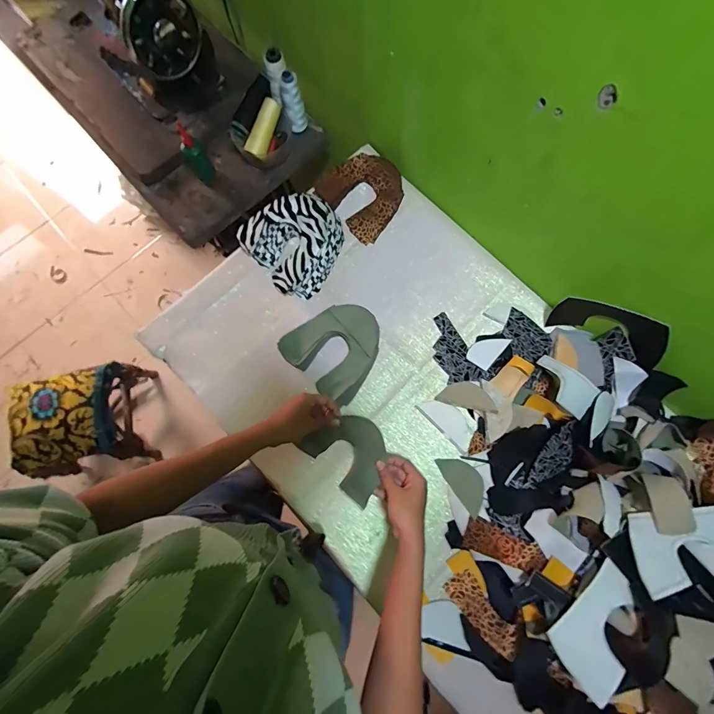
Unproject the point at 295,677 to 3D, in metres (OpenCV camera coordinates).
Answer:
(-0.040, 0.206, 0.230)

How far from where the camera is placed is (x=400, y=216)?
2.388ft

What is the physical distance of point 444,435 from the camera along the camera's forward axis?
0.636 metres

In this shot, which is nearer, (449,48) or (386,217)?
(449,48)

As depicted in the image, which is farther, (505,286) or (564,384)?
(505,286)

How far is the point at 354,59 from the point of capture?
0.622 metres

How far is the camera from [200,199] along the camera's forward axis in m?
0.745

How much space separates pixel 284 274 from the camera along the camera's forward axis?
2.186 ft

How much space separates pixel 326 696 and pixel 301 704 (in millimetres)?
22

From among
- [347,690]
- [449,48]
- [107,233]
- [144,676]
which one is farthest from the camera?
[107,233]

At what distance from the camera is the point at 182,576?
227mm

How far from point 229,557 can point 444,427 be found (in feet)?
1.482

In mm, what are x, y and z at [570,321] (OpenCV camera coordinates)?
(383, -64, 639)

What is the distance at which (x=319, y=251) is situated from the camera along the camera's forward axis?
658 mm

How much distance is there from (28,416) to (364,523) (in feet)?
3.362

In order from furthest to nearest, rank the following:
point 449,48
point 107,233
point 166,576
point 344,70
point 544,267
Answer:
point 107,233
point 344,70
point 544,267
point 449,48
point 166,576

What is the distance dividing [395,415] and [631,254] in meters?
0.426

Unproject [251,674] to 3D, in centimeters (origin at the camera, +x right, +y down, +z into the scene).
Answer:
(-6.3, 19.0, 21.3)

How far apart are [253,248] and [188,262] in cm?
106.7

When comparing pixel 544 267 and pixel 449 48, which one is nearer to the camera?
pixel 449 48

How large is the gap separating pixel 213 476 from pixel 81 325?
1420mm

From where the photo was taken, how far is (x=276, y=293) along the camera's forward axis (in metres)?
0.697

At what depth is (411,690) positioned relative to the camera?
368 millimetres
